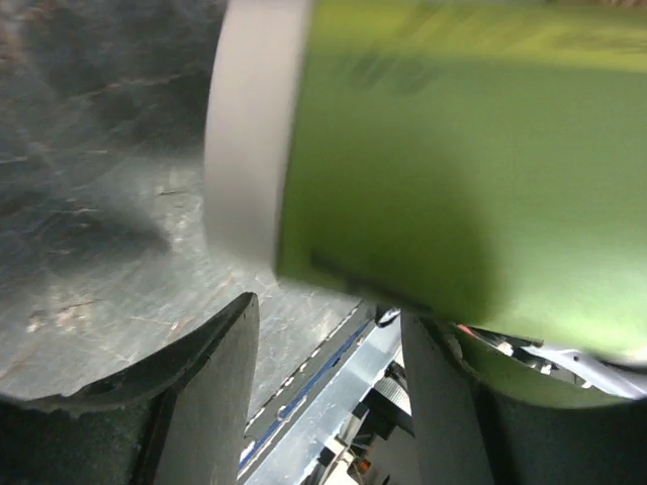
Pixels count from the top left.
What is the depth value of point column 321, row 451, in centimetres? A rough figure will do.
80 centimetres.
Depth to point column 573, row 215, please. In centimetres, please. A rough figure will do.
8 centimetres.
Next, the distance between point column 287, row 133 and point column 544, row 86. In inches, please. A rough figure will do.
2 inches.
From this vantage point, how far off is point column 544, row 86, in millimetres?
76 millimetres.
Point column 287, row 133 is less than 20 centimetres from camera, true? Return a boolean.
True
